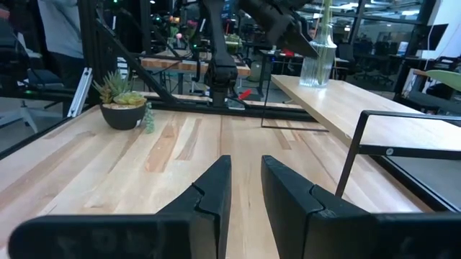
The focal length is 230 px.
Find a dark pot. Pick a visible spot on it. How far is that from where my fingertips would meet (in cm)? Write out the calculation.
Where the fingertips would meet: at (252, 167), depth ≈ 10.9 cm
Dark pot: at (123, 119), depth ≈ 52.1 cm
Ahead = object depth − fingertip depth = 52.1 − 10.9 = 41.2 cm
Right of the fingertips ≈ -24.7 cm
Down from the fingertips ≈ -3.7 cm
Straight-line distance = √(ahead² + right² + down²) = √(41.2² + (-24.7)² + (-3.7)²) = 48.2 cm
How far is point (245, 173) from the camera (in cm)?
42.7
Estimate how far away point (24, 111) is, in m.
2.244
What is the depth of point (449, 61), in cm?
300.1
